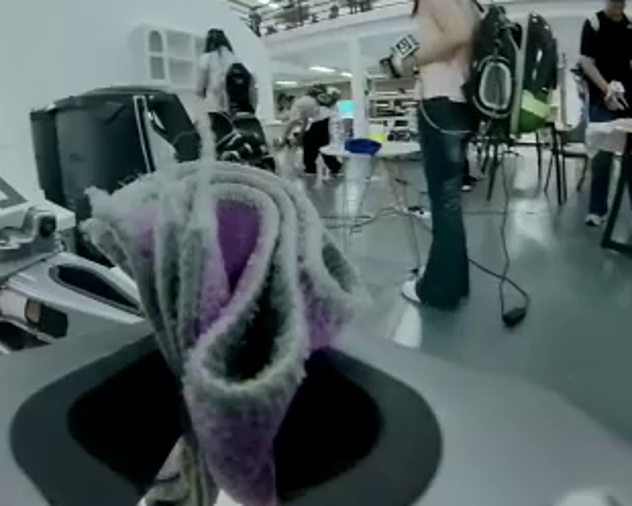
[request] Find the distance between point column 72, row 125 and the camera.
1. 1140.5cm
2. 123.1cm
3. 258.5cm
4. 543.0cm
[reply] 2
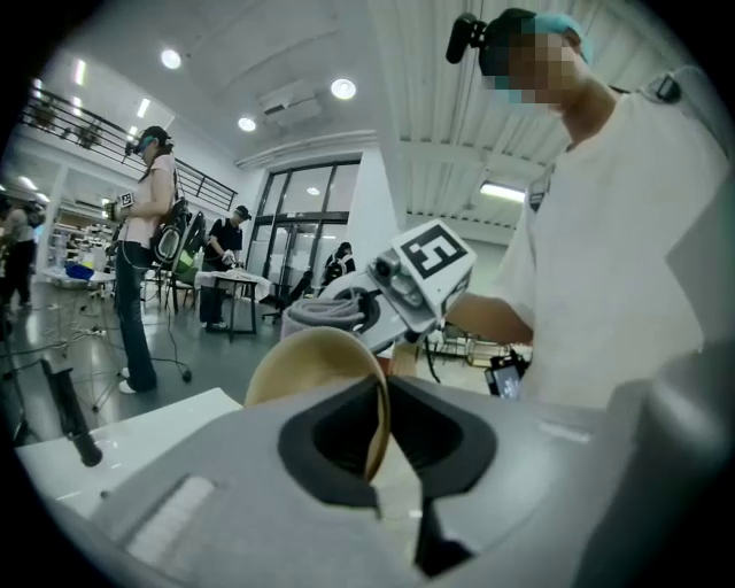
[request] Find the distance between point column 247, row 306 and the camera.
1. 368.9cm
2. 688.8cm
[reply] 1
